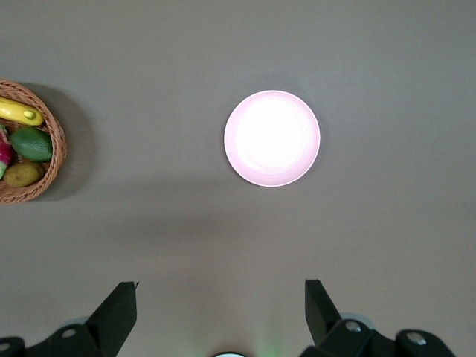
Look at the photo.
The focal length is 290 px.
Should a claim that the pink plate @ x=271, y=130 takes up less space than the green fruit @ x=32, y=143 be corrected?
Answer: Yes.
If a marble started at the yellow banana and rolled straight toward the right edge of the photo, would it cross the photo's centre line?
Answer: Yes.
